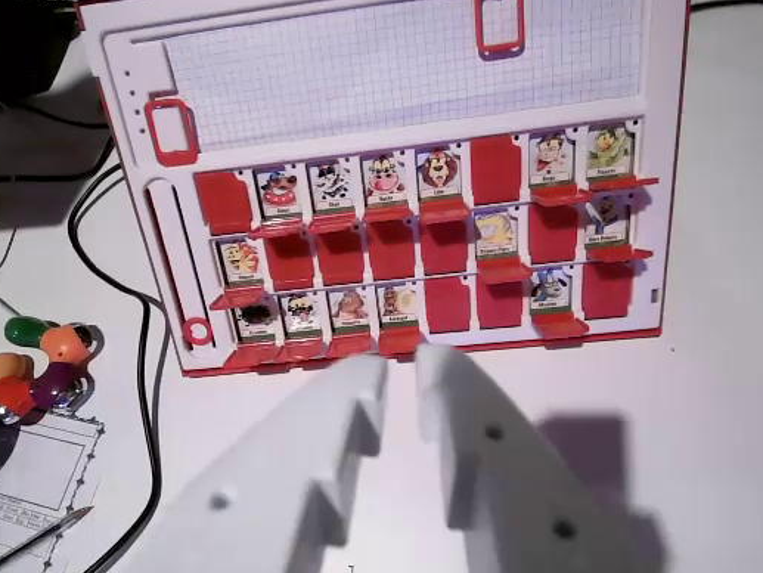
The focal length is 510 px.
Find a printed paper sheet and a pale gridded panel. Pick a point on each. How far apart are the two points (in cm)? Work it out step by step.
Printed paper sheet: at (24, 483), depth: about 33.5 cm
Pale gridded panel: at (384, 55), depth: about 27.0 cm
Gap in the image plane: about 34.0 cm
Depth gap = 33.5 - 27.0 = 6.5 cm
Distance = sqrt(gap in the image plane^2 + depth gap^2) = sqrt(34.0^2 + 6.5^2) = 34.6 cm
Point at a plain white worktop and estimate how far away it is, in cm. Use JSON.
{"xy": [754, 415], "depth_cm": 29.7}
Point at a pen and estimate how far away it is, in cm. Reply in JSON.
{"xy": [8, 556], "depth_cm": 31.8}
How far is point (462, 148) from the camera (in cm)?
28.5
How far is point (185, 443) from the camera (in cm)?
33.3
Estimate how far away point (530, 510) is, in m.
0.063
